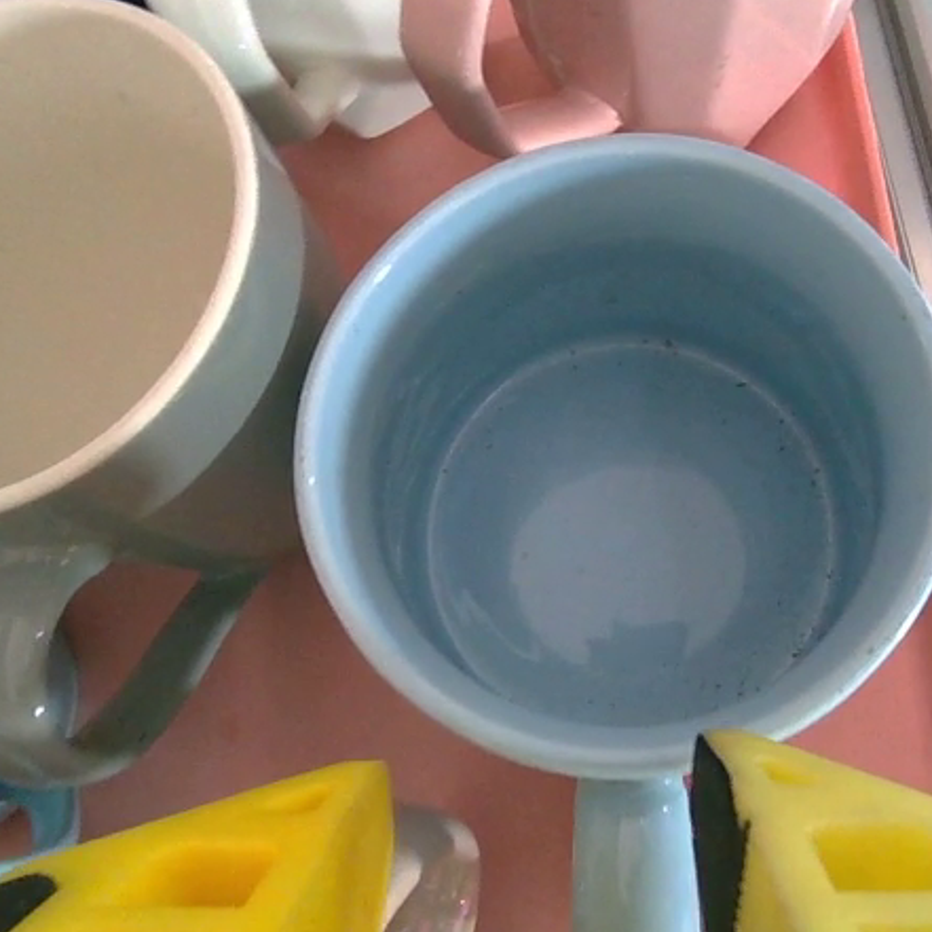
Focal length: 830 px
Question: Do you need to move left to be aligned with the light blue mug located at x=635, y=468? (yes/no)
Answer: No.

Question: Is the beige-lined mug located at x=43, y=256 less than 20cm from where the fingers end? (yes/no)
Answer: Yes.

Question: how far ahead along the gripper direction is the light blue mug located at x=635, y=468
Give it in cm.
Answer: 8.7cm.

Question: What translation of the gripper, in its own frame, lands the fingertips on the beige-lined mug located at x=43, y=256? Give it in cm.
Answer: Left: 8.0cm, then up: 4.5cm, then forward: 6.4cm.

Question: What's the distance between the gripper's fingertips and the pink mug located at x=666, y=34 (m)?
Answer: 0.143m.

